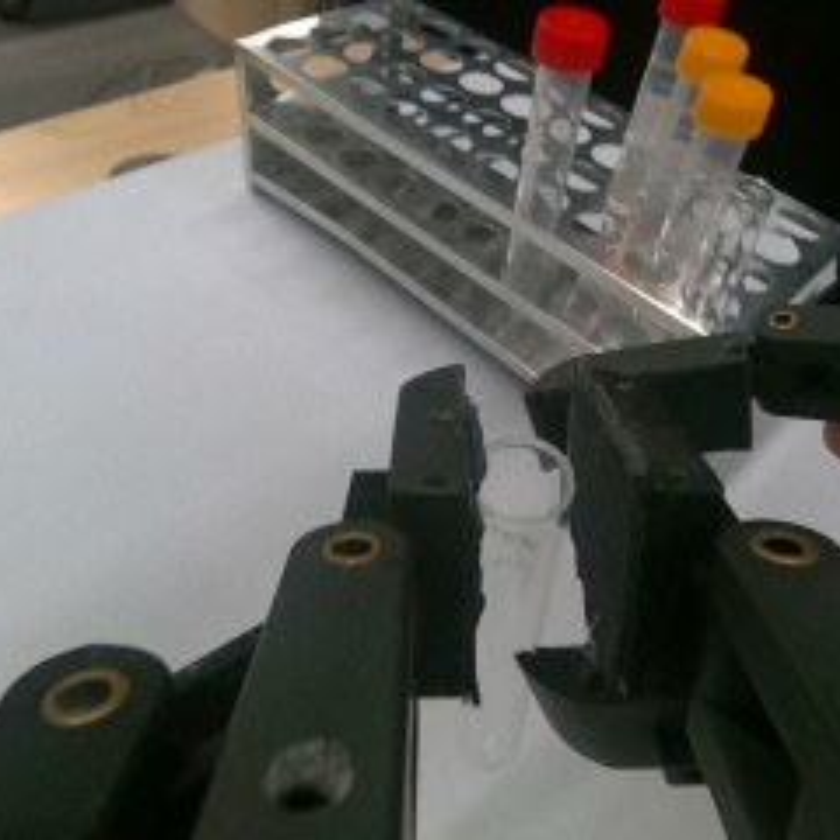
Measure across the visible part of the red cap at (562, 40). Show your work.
Actual size ≈ 2.1 cm
Edge pixels: (533, 40), (607, 40)
Apparent size = 607 - 533 = 74 px
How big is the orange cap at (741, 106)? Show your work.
Actual size ≈ 2.1 cm
Edge pixels: (694, 106), (768, 106)
Apparent size = 768 - 694 = 74 px
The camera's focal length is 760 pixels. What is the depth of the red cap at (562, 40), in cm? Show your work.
Depth = focal length · actual size / apparent size = 760 · 2.1 / 74 = 21.6 cm
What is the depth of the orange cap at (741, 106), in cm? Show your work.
Depth = focal length · actual size / apparent size = 760 · 2.1 / 74 = 21.6 cm
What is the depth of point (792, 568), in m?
0.07
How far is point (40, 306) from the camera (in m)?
0.30
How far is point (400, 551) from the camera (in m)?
0.07
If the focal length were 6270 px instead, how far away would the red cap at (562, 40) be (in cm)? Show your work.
Depth = focal length · actual size / apparent size = 6270 · 2.1 / 74 = 177.9 cm
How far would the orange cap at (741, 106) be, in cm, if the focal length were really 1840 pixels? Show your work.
Depth = focal length · actual size / apparent size = 1840 · 2.1 / 74 = 52.2 cm
